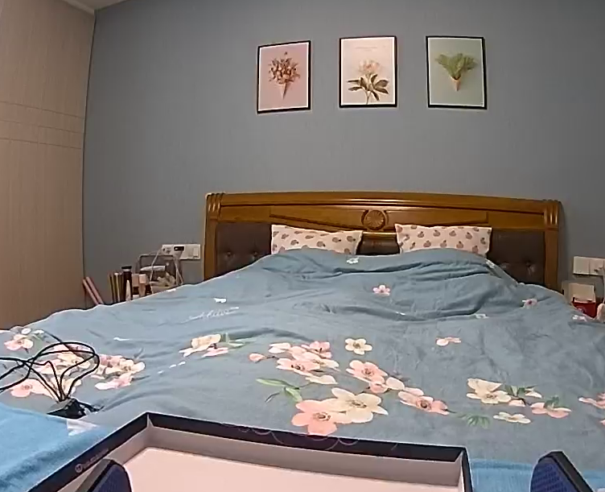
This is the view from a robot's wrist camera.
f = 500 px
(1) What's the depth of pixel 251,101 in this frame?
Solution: ~264.4 cm
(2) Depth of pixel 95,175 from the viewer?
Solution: ~296.0 cm
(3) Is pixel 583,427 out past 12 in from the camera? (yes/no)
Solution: yes
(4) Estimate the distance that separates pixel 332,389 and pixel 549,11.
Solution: ~242.8 cm
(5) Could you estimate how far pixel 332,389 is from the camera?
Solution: ~72.4 cm
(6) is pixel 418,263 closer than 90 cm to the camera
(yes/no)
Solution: no
